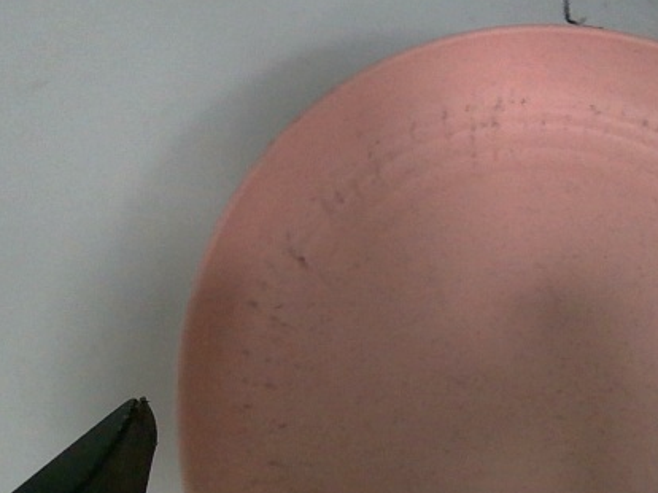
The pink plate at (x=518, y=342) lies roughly 10.9 cm from the fingertips.
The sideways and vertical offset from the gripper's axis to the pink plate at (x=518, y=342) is 4.7 cm to the right and 5.0 cm down.
